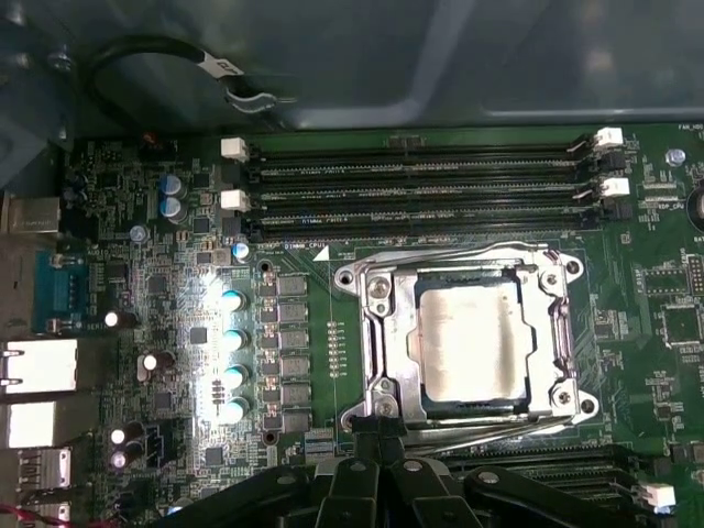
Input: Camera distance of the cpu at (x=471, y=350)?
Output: Approx. 168 millimetres
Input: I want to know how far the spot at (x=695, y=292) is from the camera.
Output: Approx. 183 millimetres
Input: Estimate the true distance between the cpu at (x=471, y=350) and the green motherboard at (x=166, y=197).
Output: Approx. 135 millimetres
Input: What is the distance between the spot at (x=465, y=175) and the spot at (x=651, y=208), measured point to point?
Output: Approx. 84 millimetres
